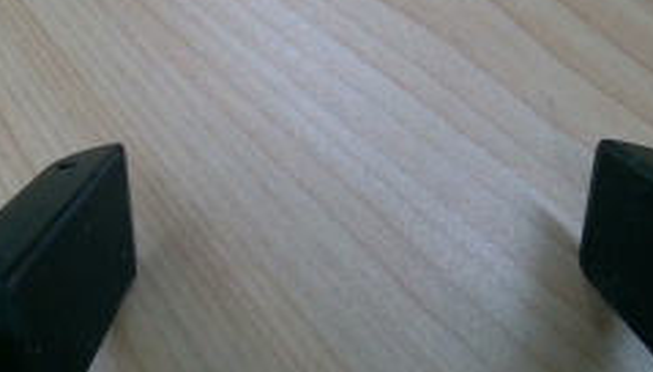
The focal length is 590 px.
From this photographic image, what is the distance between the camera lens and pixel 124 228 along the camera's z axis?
86mm

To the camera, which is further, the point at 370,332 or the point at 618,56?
the point at 618,56

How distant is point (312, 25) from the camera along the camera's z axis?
0.126 meters

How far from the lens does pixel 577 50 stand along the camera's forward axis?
4.94 inches

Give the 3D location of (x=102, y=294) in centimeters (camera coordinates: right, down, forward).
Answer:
(-3.0, 1.4, 7.9)

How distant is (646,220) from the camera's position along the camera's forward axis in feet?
0.262

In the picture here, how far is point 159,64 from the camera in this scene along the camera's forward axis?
120 millimetres

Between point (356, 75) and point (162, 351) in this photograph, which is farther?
point (356, 75)

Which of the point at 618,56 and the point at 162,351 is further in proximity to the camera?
the point at 618,56

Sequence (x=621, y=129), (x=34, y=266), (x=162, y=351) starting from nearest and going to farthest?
(x=34, y=266) < (x=162, y=351) < (x=621, y=129)

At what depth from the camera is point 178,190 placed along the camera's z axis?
0.358ft

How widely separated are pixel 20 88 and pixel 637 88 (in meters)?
0.126

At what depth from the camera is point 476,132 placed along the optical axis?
0.383 ft

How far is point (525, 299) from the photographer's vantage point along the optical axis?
104 mm

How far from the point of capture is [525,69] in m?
0.123

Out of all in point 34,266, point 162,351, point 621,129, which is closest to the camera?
point 34,266

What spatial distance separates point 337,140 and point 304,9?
3.3 cm

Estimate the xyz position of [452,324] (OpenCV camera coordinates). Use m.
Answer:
(0.021, 0.023, 0.102)

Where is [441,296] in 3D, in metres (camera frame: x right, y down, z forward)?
(0.019, 0.019, 0.103)

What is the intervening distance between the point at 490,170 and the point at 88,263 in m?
0.073

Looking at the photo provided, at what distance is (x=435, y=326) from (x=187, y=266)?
0.142 ft

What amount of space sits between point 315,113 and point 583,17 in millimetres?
64

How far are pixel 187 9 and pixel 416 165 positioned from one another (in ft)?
0.198
